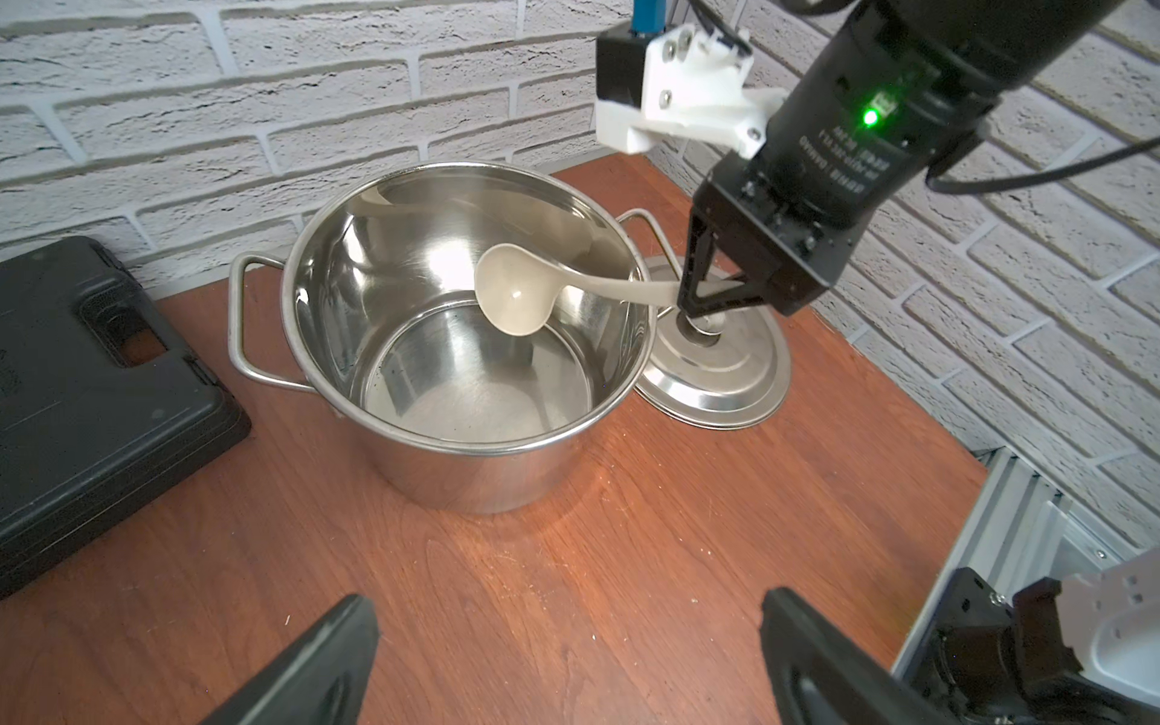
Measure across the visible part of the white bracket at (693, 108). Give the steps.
Actual size: about 6.2 cm
Edges: (643, 81), (760, 146)
Size in pixels = sqrt((760 - 643)^2 + (146 - 81)^2) = 134 px
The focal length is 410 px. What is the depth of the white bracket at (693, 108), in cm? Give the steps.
Depth = focal length * actual size / size in pixels = 410 * 6.2 / 134 = 19.0 cm
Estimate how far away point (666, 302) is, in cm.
26.7
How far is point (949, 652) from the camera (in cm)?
37.1
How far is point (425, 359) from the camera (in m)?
0.43
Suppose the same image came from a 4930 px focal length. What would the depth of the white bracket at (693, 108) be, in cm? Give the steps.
Depth = focal length * actual size / size in pixels = 4930 * 6.2 / 134 = 228.1 cm
